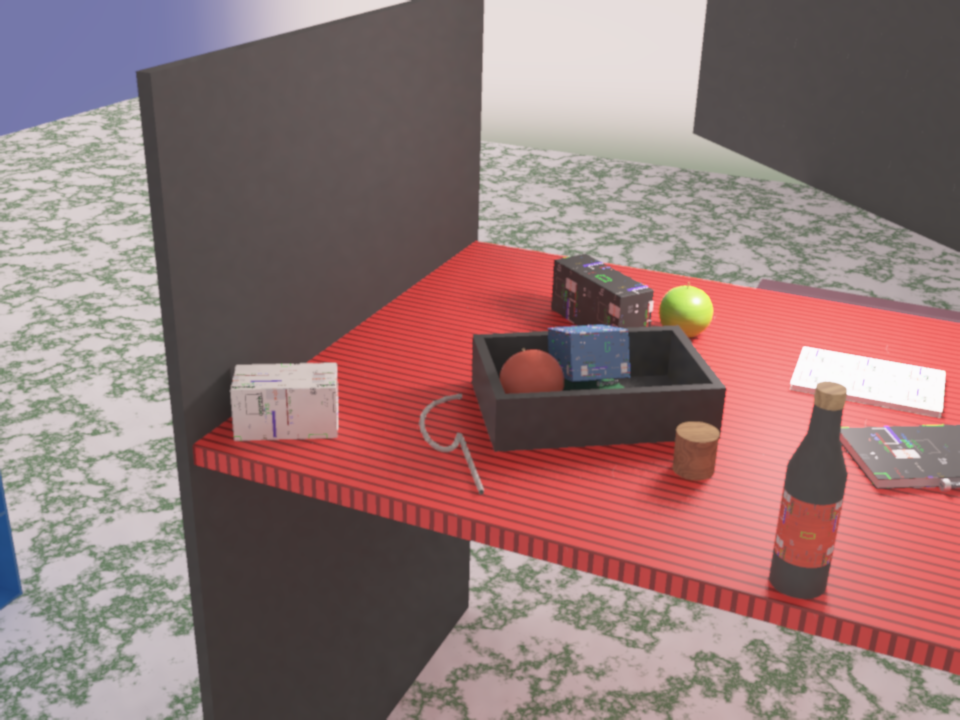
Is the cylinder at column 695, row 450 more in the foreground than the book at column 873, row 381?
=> Yes.
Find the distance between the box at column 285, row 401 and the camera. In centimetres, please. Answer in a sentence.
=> In camera coordinates, the box at column 285, row 401 has a depth of 143 cm.
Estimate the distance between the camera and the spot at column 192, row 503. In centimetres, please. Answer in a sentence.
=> The depth of the spot at column 192, row 503 is 146 cm.
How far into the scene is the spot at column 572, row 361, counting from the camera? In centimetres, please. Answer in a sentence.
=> Seen from the camera, the spot at column 572, row 361 lies at a depth of 145 cm.
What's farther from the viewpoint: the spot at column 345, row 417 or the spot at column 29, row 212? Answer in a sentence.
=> Checking the spot at column 345, row 417 against the spot at column 29, row 212, the farther from the camera turns out to be the spot at column 29, row 212.
